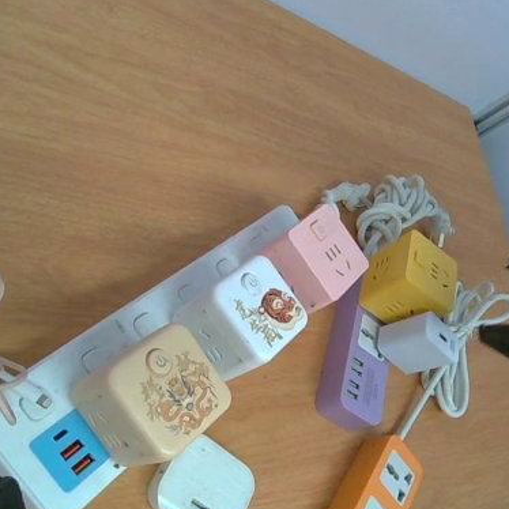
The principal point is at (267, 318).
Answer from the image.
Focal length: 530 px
[request] Quick one: the USB port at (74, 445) relative to the gripper fingertips, in inches, axes x right, y down, z forward?
[reply] -4.2, 1.4, 7.7
[request] Give the 3D coordinates of the tan cube adapter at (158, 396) relative to the camera origin, in inches, with the axis convention x right, y down, z forward.
[reply] -2.1, 1.5, 10.4
